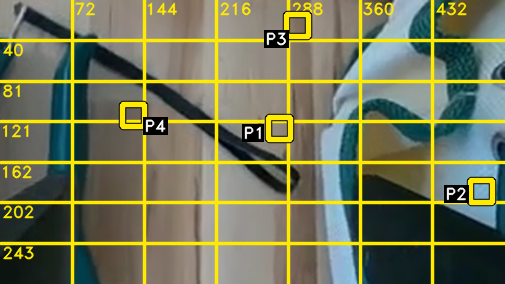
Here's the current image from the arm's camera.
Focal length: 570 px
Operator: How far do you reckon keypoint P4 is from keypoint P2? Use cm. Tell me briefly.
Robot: The vector from keypoint P4 to keypoint P2 has a length of 12.7 cm.
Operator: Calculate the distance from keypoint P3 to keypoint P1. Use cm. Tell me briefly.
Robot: Keypoint P1 lies at a distance from keypoint P3 of about 4.3 cm.
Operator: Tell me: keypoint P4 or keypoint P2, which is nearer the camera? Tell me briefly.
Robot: Of keypoint P4 and keypoint P2, the shallower in depth is keypoint P2.
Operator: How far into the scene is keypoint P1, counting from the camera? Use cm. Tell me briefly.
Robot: The camera sees keypoint P1 at a depth of 22.6 cm.
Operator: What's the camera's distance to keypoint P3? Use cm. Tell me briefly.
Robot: Seen from the camera, keypoint P3 lies at a depth of 23.3 cm.
